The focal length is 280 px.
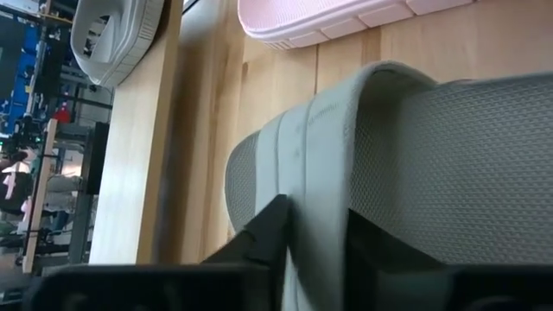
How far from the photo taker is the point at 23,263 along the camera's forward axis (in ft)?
8.16

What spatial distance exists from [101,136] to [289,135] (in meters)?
2.79

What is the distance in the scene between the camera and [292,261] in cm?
9.2

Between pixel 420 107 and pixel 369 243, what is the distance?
2.61 inches

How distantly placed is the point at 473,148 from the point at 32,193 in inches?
132.86

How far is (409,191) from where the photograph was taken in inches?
4.24

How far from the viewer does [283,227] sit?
3.06 inches

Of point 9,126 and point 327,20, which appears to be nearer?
point 327,20

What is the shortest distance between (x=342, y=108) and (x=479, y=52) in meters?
0.10

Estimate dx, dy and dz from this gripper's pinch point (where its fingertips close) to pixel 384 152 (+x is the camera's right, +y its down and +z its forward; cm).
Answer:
(3.2, -2.1, 0.3)

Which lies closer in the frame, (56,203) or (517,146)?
(517,146)

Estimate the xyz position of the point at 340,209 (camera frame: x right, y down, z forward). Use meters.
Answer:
(0.017, 0.014, 0.077)

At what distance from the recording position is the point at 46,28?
97.73 inches

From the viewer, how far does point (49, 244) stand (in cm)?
269.3

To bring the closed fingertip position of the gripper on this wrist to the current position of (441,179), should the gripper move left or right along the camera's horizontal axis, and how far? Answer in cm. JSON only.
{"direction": "right", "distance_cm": 4.9}

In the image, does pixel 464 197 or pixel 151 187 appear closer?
pixel 464 197

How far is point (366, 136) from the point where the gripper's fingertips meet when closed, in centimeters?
3.7

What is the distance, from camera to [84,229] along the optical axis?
2.65 metres

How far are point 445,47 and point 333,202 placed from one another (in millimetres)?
113

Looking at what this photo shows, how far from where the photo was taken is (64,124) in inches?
105.12

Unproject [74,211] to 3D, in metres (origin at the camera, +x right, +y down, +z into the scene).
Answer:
(-1.945, 0.508, 2.635)

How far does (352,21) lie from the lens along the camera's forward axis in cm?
15.1

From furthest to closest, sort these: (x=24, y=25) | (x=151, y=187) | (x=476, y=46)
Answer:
(x=24, y=25)
(x=151, y=187)
(x=476, y=46)

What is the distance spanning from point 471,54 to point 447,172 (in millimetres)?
67

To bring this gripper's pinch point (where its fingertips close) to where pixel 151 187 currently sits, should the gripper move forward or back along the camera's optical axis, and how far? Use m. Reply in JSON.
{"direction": "forward", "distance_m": 0.160}

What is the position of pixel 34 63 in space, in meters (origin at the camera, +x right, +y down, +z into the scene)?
(-2.279, -0.877, 2.576)

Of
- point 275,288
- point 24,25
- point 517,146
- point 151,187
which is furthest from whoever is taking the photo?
point 24,25
